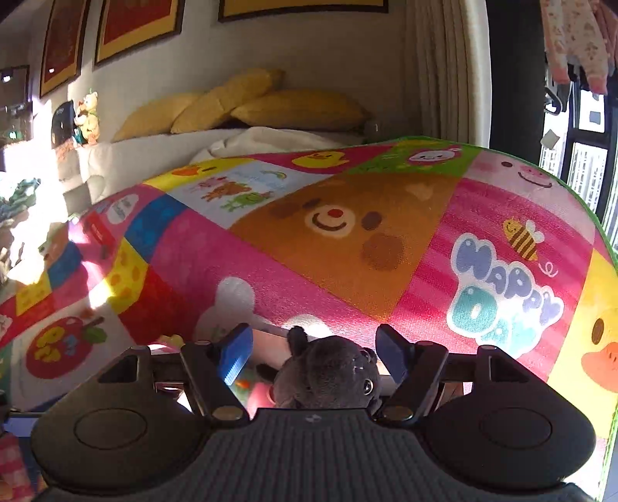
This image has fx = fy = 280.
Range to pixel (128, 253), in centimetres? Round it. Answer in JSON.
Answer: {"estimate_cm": 37}
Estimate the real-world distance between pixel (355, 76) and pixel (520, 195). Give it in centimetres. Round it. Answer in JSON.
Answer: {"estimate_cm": 83}
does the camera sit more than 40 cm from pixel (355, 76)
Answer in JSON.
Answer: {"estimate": true}
